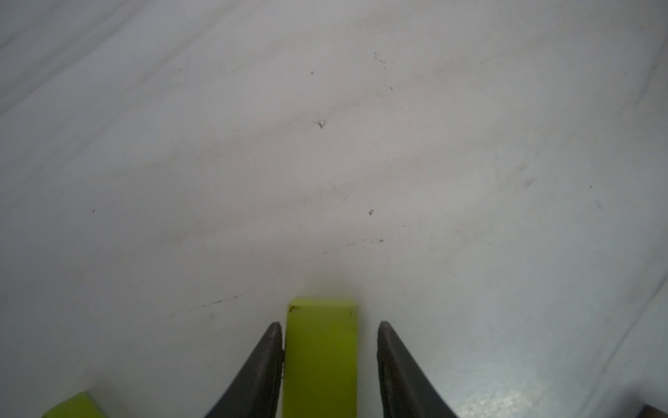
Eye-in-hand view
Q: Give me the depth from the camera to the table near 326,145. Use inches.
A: 4.9 inches
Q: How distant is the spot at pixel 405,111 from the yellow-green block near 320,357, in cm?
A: 11.7 centimeters
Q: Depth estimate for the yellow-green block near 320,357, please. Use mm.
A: 93 millimeters
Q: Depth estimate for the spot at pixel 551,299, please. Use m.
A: 0.106 meters
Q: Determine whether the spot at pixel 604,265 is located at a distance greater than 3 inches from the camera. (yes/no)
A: yes
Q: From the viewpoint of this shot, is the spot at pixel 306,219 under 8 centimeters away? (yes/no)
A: no
